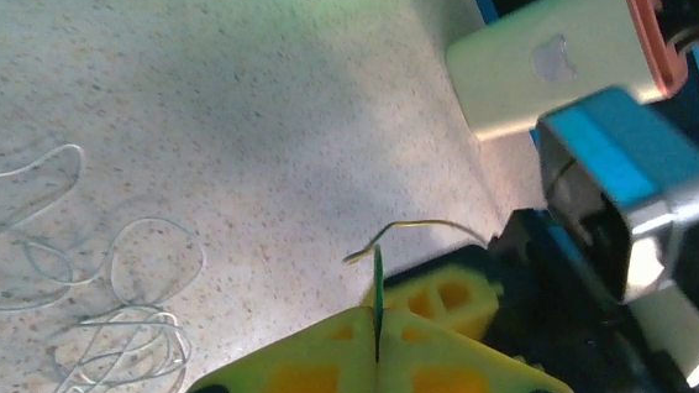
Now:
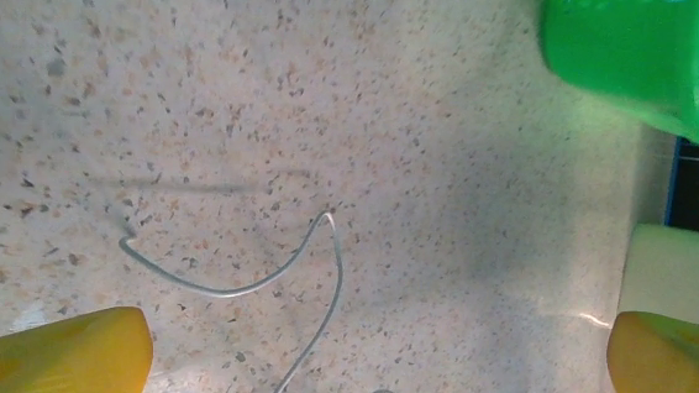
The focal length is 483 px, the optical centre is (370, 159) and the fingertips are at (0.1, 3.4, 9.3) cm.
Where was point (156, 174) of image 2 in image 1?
out of view
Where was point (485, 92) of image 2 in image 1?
[155, 20]
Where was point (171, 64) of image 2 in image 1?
out of view
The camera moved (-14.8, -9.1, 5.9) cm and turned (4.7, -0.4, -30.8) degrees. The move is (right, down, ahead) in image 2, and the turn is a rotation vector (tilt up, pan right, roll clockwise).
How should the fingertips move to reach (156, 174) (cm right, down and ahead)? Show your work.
Match in image 1: out of view, so can't triangulate
Depth ≈ 15.1 cm
Right of the camera = (x − centre x) × depth / focal length = (156 − 370) × 15.1 / 483 = -6.7 cm
Down from the camera = (y − centre y) × depth / focal length = (174 − 159) × 15.1 / 483 = 0.5 cm
Offset = (right, down, depth) − fingertips = (-6.7, 0.5, 15.1) − (0.1, 3.4, 9.3) = (-6.8, -2.9, 5.8) cm
Between the fingers? no
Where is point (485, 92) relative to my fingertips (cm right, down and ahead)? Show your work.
Match in image 1: (155, 20)
Lens distortion: small
Without the rotation = (155, 20) rotated by (-4.7, 0.4, 30.8) degrees = (253, -26)
Shift in x = 253 − 485 = -232 px
Pixels from centre = 253 − 370 = -117 px
Depth = (focal length × move right − pixels from centre × move ahead) / shift = (483 × (-14.8) − (-117) × 5.9) / (-232) = (-7148.4 − (-690.3)) / (-232) = -6458.1 / (-232) = 27.8 cm
Right of the camera = (x − centre x) × depth / focal length = (485 − 370) × 27.8 / 483 = 6.6 cm
Down from the camera = (y − centre y) × depth / focal length = (92 − 159) × 27.8 / 483 = -3.9 cm
Offset = (right, down, depth) − fingertips = (6.6, -3.9, 27.8) − (0.1, 3.4, 9.3) = (6.5, -7.3, 18.5) cm
Between the fingers? no
